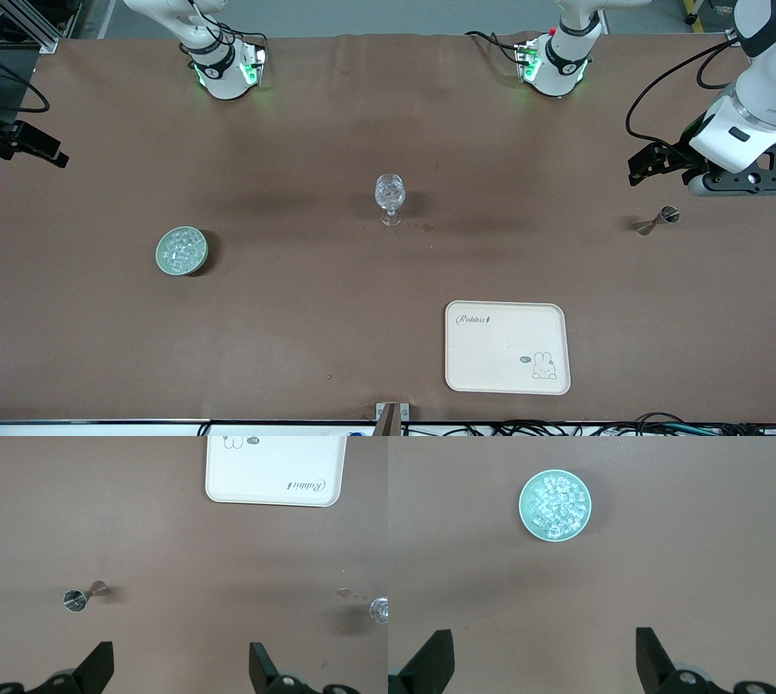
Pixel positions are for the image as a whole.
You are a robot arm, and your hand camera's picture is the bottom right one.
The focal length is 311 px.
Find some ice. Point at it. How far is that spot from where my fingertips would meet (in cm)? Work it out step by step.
Where the fingertips would meet: at (544, 634), depth ≈ 16.4 cm
Ice: at (559, 506), depth ≈ 59.1 cm
Ahead = object depth − fingertip depth = 59.1 − 16.4 = 42.7 cm
Right of the fingertips ≈ -0.1 cm
Down from the fingertips ≈ -8.9 cm
Total distance = √(ahead² + right² + down²) = √(42.7² + (-0.1)² + (-8.9)²) = 43.6 cm
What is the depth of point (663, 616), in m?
0.657
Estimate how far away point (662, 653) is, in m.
0.121
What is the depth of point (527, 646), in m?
0.667
